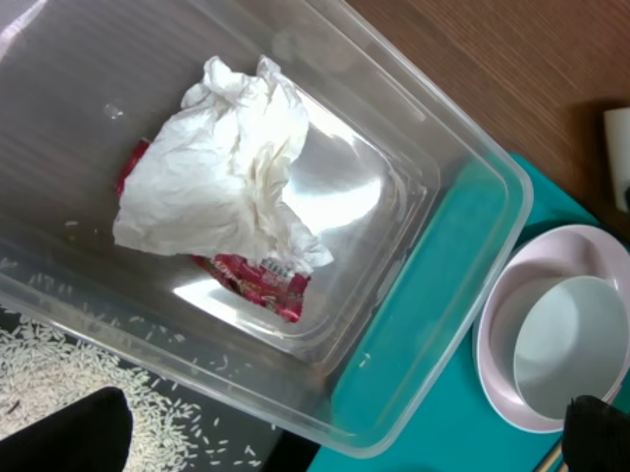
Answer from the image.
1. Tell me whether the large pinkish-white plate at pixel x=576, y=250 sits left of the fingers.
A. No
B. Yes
A.
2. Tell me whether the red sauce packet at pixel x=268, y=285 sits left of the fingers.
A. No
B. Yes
B.
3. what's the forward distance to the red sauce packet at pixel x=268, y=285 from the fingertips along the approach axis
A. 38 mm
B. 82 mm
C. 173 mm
C.
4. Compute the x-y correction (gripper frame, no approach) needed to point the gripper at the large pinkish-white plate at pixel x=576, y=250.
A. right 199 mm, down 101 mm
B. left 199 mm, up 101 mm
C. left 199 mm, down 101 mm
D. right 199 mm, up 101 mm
A.
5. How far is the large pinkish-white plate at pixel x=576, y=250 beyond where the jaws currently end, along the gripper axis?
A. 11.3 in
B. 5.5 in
A.
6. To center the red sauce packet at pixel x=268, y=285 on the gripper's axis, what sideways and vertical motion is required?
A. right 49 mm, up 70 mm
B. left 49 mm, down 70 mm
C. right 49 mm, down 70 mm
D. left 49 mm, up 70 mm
B.
